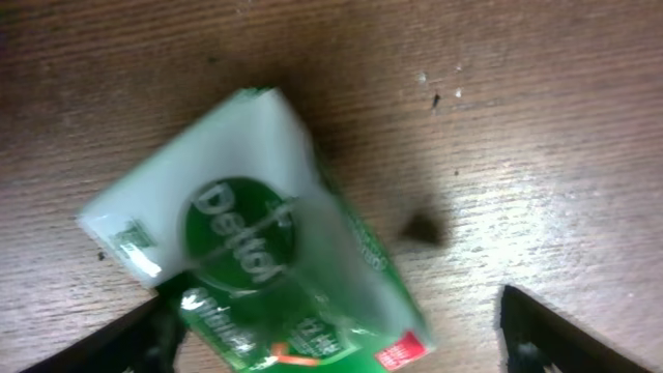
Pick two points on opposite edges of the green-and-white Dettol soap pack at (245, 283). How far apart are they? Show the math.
Actual size ~ 4.9 cm
Endpoints: (187, 324), (350, 210)
Apparent size = sqrt((350 - 187)**2 + (324 - 210)**2) = 199 px
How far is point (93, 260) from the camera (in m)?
0.110
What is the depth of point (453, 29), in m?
0.091
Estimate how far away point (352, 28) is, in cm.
9.0
